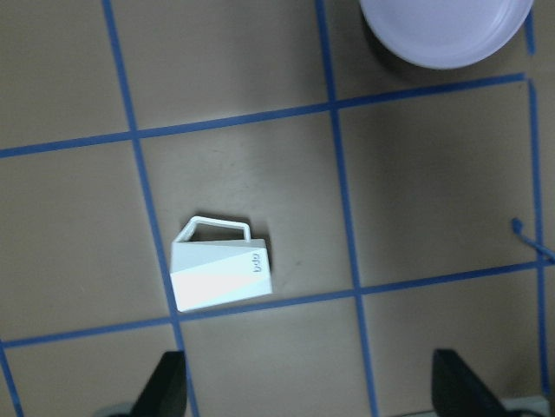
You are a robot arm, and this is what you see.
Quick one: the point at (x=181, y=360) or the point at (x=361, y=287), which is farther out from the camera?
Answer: The point at (x=361, y=287).
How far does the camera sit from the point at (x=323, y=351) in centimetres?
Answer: 53.7 centimetres.
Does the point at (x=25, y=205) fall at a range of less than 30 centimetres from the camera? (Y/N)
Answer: N.
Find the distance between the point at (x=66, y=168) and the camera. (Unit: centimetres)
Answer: 48.4 centimetres.
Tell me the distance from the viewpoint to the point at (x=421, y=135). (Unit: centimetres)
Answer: 48.7 centimetres.
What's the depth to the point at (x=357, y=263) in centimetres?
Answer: 51.5 centimetres.
